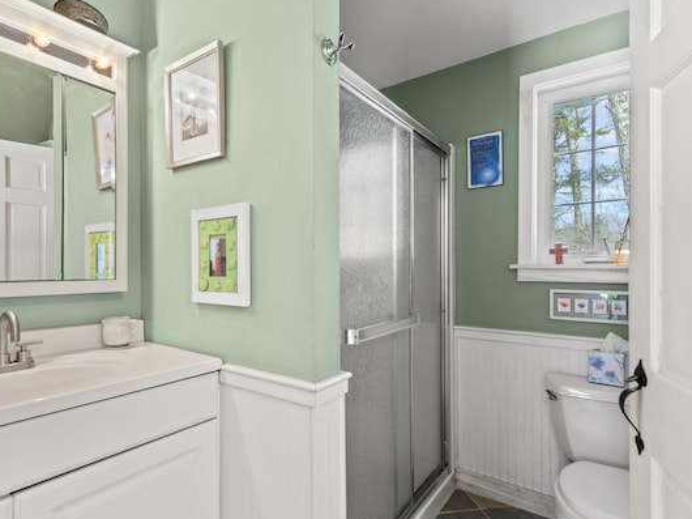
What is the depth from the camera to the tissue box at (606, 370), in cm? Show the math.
Edge pixels: (587, 368), (625, 368)
Real size parallel to the image plane ≈ 17.6 cm
Size in pixels = 625 − 587 = 38 px
Focal length ≈ 390 px
Distance = focal length × real size ÷ size in pixels = 390 × 17.6 ÷ 38 = 180.6 cm
